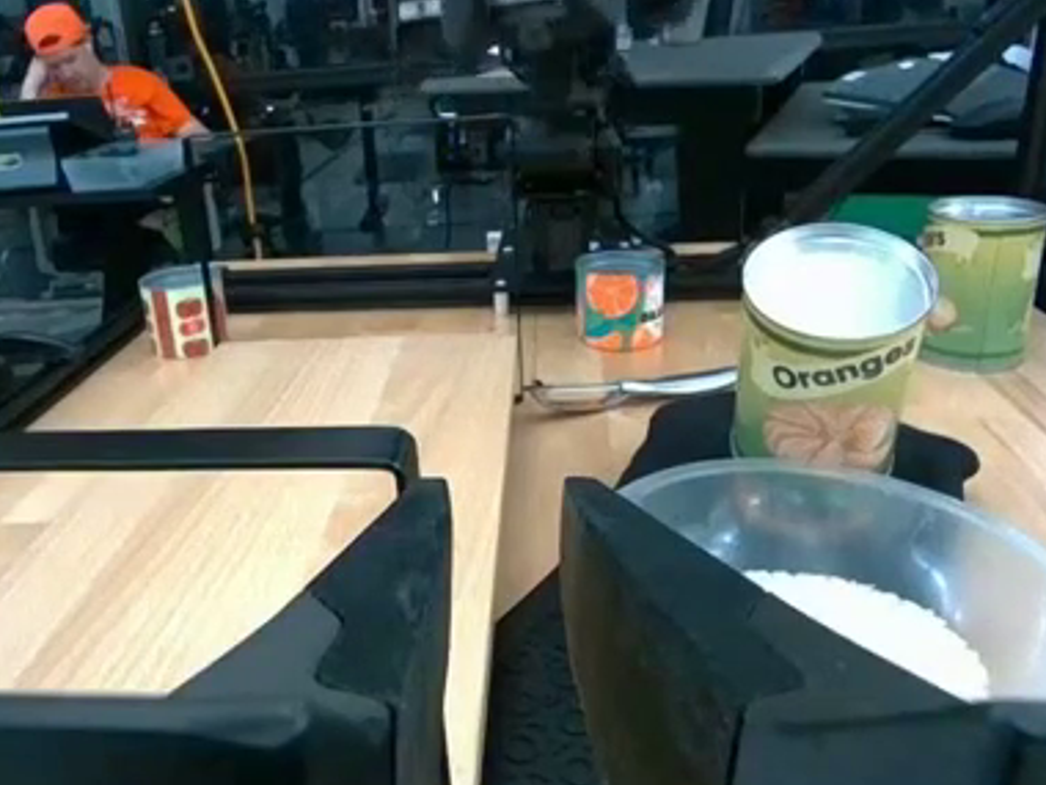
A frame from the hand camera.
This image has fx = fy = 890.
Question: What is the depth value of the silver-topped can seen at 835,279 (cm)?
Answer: Around 33.7cm.

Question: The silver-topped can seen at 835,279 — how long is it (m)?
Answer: Looks like 0.097m.

